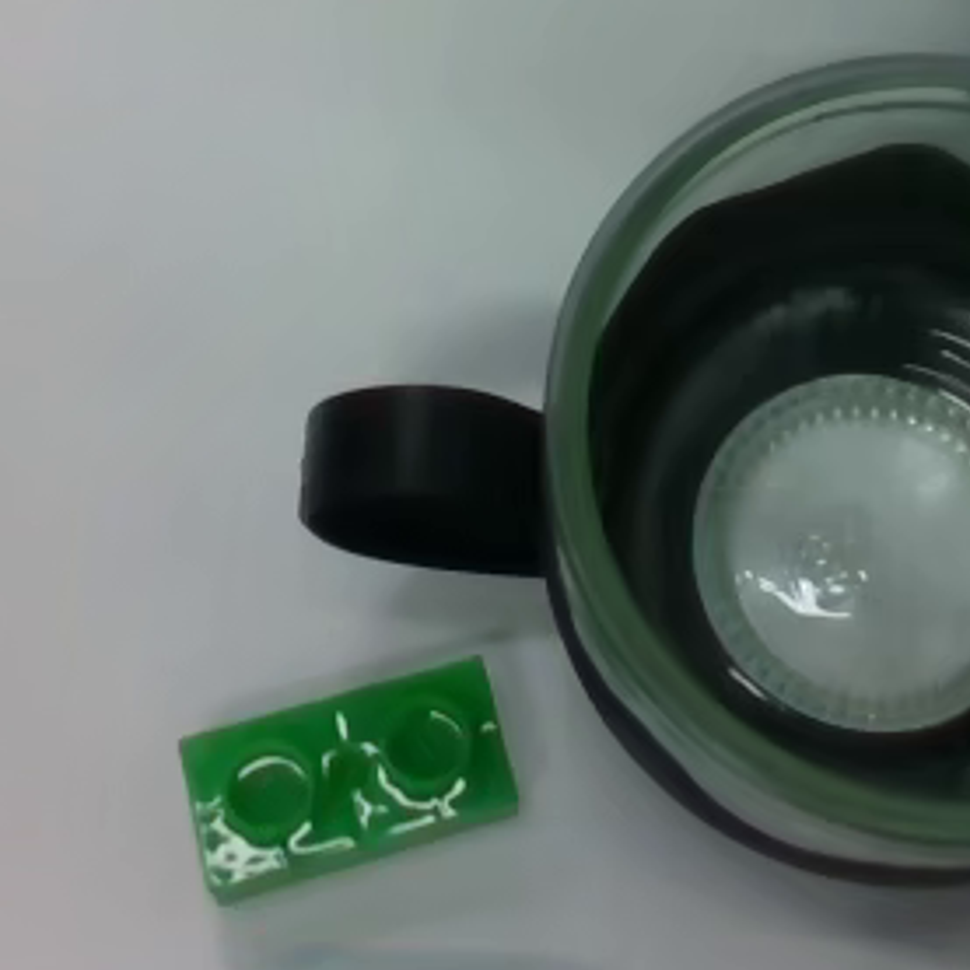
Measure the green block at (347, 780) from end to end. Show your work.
Actual size ≈ 3.1 cm
Opposite edges: (196, 823), (503, 736)
Size in the image = √((503 − 196)² + (823 − 736)²) = 319 px
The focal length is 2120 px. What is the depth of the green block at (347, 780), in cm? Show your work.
Distance = focal length × actual size ÷ size in the image = 2120 × 3.1 ÷ 319 = 20.6 cm
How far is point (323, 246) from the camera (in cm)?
24.4
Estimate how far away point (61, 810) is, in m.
0.218
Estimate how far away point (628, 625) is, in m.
0.187
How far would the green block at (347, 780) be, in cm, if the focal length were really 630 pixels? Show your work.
Distance = focal length × actual size ÷ size in the image = 630 × 3.1 ÷ 319 = 6.1 cm
